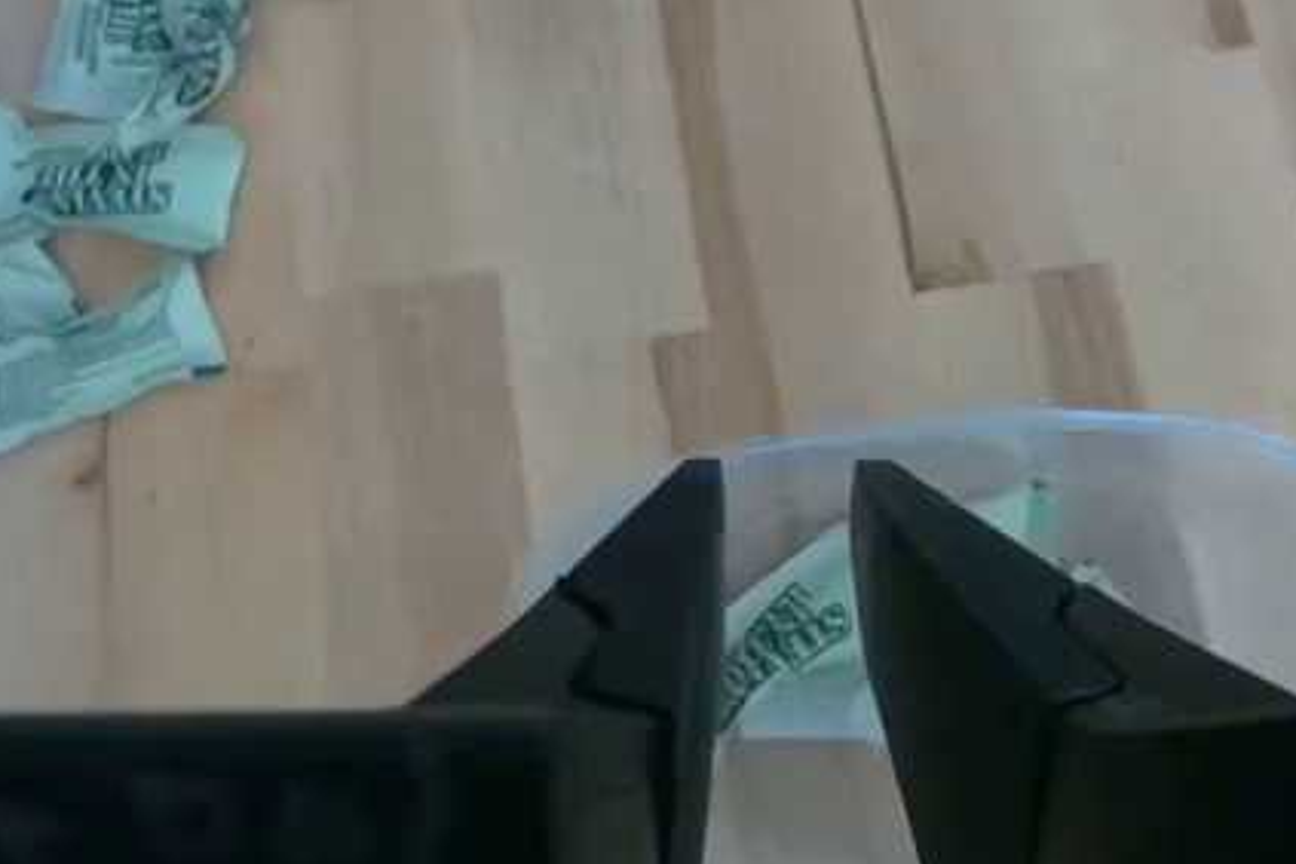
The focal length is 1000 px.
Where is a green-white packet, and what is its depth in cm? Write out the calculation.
Location: (56, 176)
Edge pixels: (87, 229), (99, 126)
Size in pixels = √((99 - 87)² + (229 - 126)²) = 104 px
Actual size ≈ 2.3 cm
Depth = focal length · actual size / size in pixels = 1000 · 2.3 / 104 = 22.1 cm
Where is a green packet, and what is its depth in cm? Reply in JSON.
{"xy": [22, 378], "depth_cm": 20.8}
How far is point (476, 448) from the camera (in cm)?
20.9
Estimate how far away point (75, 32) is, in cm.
22.4
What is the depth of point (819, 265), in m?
0.21
